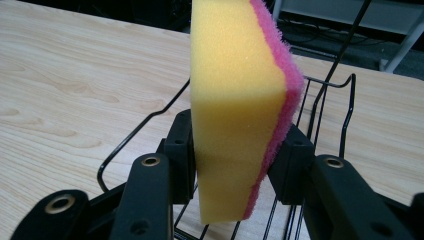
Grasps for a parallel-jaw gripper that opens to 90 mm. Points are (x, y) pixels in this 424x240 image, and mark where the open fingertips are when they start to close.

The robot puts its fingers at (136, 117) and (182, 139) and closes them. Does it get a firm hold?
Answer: Yes

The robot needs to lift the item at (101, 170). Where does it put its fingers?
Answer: [[124, 137], [174, 146]]

